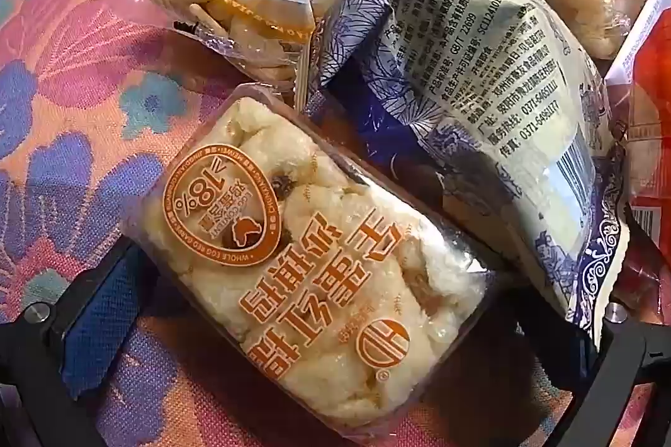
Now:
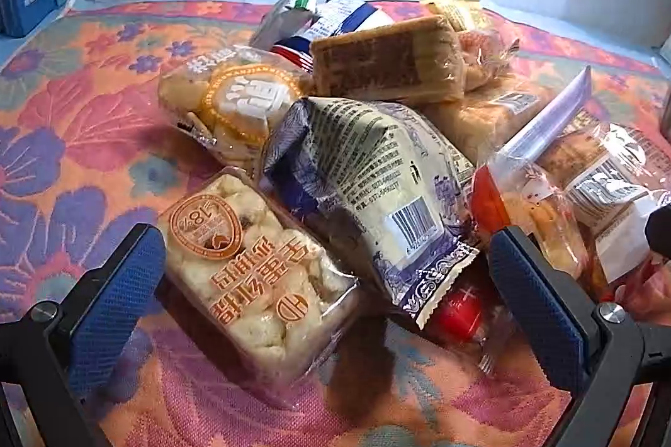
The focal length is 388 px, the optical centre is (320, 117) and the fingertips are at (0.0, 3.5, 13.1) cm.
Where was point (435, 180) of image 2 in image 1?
[580, 90]
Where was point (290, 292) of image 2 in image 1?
[377, 316]
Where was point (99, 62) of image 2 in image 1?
out of view
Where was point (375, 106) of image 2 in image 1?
out of view
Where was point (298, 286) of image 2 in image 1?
[390, 299]
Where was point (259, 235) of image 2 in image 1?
[309, 209]
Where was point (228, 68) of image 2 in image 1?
out of view
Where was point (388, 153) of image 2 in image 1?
[535, 50]
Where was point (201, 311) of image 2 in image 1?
[237, 349]
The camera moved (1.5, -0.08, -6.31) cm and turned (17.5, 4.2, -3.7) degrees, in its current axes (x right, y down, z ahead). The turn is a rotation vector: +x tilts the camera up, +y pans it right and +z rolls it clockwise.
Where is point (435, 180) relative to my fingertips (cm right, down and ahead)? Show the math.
In image 1: (580, 90)
Lens distortion: too large to triangulate
Depth by eye ≈ 15.1 cm
Right of the camera ≈ 4.7 cm
Down from the camera ≈ 2.5 cm
Offset = (right, down, depth) − fingertips = (4.7, 2.5, 15.1) − (0.0, 3.5, 13.1) = (4.7, -1.0, 2.0) cm
Would closing now pinch that exact spot? no
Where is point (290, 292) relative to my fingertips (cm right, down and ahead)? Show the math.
In image 1: (377, 316)
Lens distortion: noticeable, but triangulation still works here
Corrected for the turn = (377, 316) rotated by (-17.5, -4.2, 3.7) degrees = (338, 501)
Parallax in y = 501 − 292 = 209 px
Pixels from centre = 501 − 117 = 384 px
Depth = (focal length × move down − pixels from centre × move ahead) ÷ parallax = (388 × (-0.08) − 384 × (-6.31)) ÷ 209 = (-31.04 − (-2423.04)) ÷ 209 = 2392 ÷ 209 = 11.4 cm
Right of the camera ≈ -0.9 cm
Down from the camera ≈ 5.5 cm
Offset = (right, down, depth) − fingertips = (-0.9, 5.5, 11.4) − (0.0, 3.5, 13.1) = (-0.9, 2.0, -1.7) cm
Would closing now pinch that exact spot? maybe
